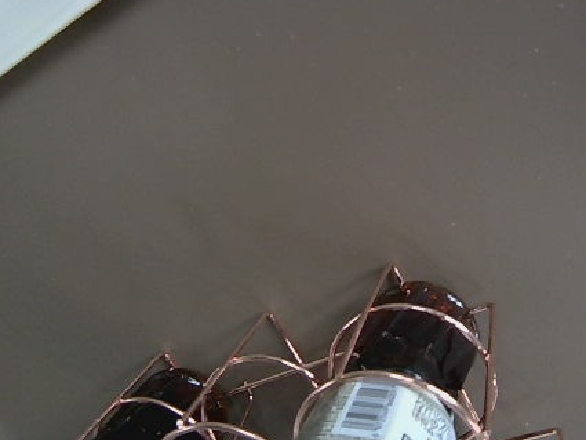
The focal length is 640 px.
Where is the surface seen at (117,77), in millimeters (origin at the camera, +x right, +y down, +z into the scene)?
(-99, -81, 368)

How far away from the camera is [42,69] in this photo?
379mm

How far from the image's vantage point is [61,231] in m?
0.43

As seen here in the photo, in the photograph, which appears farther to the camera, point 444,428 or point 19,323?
point 19,323

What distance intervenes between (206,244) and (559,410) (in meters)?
0.24

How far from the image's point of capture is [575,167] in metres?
0.32

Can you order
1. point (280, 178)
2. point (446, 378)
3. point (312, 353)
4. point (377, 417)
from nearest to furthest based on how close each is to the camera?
1. point (377, 417)
2. point (446, 378)
3. point (280, 178)
4. point (312, 353)

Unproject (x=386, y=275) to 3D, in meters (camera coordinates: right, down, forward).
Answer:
(0.055, 0.032, 0.375)

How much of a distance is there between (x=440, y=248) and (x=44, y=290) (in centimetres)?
27.0

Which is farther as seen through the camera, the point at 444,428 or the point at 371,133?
the point at 371,133

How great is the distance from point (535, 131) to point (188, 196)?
20.3cm

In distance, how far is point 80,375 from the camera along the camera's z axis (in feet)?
1.57

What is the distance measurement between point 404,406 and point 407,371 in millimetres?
22

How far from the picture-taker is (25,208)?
0.43 meters

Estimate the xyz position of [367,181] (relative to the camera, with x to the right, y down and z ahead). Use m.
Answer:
(0.042, -0.022, 0.355)

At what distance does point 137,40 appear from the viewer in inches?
13.95

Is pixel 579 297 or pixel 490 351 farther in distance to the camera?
pixel 490 351

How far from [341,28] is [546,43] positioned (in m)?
0.10

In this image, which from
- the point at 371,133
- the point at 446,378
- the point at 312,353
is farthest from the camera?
the point at 312,353

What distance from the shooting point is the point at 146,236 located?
0.41 meters

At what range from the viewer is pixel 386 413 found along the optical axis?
253 millimetres

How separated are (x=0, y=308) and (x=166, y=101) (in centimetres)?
21.2

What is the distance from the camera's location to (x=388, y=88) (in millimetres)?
329
